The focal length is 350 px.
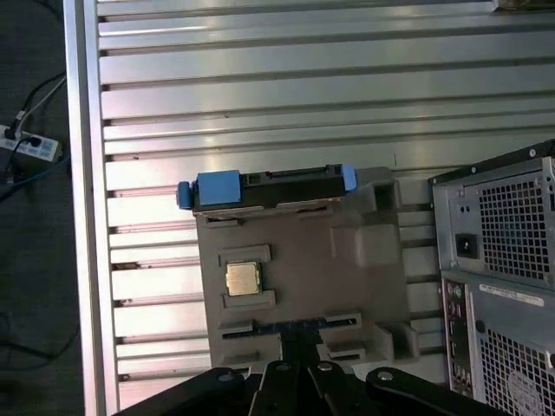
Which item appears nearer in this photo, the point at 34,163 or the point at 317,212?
the point at 317,212

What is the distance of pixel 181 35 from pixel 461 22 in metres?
0.32

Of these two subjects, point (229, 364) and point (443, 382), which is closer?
point (229, 364)

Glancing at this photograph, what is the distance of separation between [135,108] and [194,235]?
15.6cm

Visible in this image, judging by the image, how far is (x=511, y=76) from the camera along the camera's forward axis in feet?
1.29

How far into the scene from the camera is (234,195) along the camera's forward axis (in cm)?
21.8

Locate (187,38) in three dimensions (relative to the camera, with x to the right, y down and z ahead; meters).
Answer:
(-0.100, -0.197, 0.385)

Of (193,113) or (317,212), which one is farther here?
(193,113)

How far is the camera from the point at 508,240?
0.28m

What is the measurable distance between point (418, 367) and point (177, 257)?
0.29m

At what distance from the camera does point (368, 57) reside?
388 mm

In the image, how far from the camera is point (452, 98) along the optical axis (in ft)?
1.28

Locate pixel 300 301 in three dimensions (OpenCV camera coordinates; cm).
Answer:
(2.6, 9.4, 36.6)

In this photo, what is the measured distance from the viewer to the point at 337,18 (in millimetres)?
389

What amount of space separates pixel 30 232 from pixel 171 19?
44.21 inches

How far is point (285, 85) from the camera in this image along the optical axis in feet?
1.26

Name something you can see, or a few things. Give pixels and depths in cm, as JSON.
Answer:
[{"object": "chip", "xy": [244, 277], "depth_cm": 35.4}, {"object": "disk", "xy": [270, 185], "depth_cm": 22.4}, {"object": "holder", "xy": [364, 261], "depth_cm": 23.4}]

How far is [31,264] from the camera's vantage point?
3.872 feet
